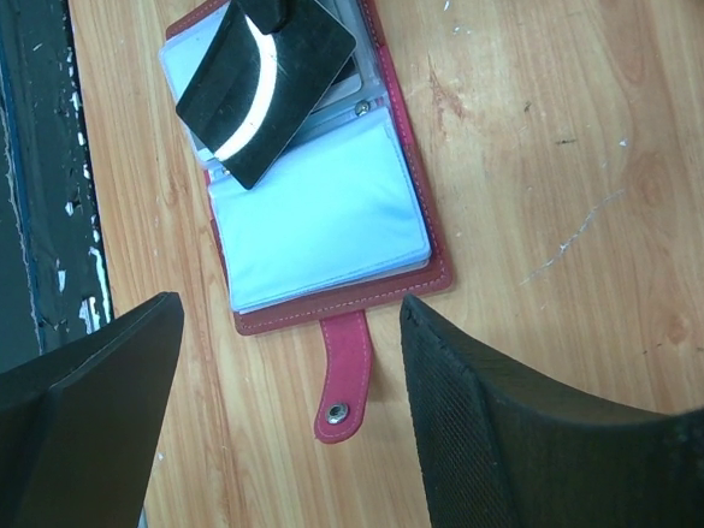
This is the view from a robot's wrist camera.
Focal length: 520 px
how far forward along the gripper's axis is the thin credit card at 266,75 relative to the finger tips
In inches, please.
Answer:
Approximately 4.1 in.
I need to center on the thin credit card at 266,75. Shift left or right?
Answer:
The answer is left.
